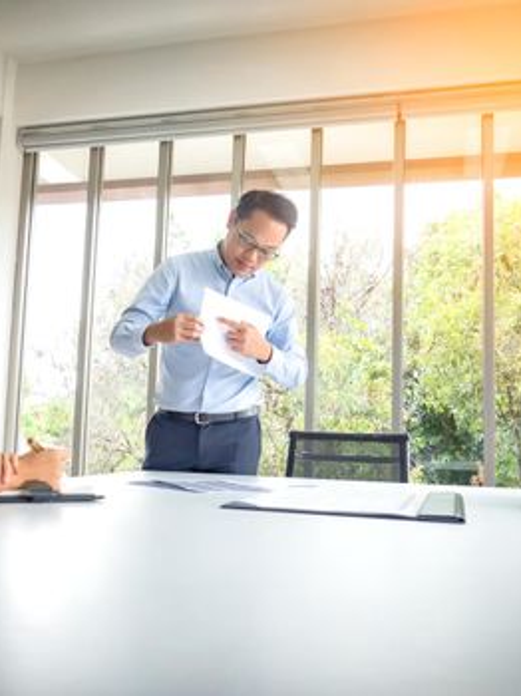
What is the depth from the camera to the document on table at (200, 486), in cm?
166.0
